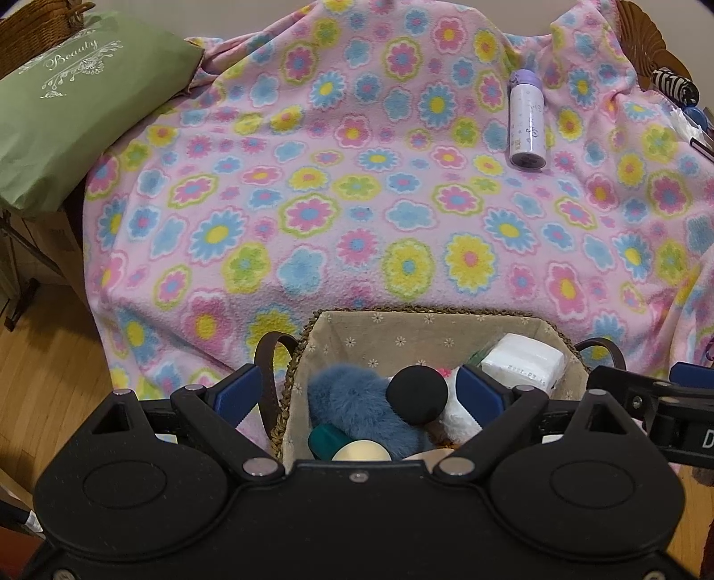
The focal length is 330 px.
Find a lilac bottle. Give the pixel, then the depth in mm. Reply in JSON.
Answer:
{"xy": [528, 121], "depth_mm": 445}

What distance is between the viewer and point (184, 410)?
0.077m

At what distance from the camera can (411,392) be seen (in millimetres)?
196

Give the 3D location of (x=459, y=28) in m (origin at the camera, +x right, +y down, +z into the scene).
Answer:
(0.168, -0.447, 0.417)

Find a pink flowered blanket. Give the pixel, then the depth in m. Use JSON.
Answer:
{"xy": [357, 214], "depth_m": 0.365}

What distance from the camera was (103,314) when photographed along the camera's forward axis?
327 mm

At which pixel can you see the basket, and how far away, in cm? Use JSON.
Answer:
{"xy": [446, 333], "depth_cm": 29.9}

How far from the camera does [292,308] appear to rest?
30.7cm

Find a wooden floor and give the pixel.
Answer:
[40, 357]

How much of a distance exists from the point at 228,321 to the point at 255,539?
28.3 centimetres

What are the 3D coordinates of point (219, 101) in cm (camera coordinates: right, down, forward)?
(-26.2, -35.3, 50.6)

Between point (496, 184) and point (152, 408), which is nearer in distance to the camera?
point (152, 408)

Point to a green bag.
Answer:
(67, 121)

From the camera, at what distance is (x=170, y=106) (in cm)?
46.1

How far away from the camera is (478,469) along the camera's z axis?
0.058 meters

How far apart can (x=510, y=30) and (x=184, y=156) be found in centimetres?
62.1

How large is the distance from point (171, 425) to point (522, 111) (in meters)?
0.599

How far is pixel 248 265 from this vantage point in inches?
12.18

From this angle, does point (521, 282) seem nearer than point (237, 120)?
Yes

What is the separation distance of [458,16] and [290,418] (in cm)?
62.4

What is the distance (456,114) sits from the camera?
1.614 ft

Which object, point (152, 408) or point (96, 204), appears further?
point (96, 204)
